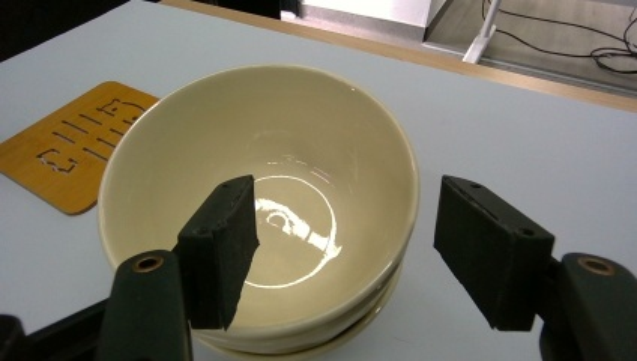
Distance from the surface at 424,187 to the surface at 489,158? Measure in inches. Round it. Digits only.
3
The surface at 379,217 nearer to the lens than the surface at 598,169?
Yes
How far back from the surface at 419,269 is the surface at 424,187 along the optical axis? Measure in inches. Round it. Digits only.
2
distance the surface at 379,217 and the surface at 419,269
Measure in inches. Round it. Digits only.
3
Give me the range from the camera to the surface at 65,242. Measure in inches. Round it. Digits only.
9
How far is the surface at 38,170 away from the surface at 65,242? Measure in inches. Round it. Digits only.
4
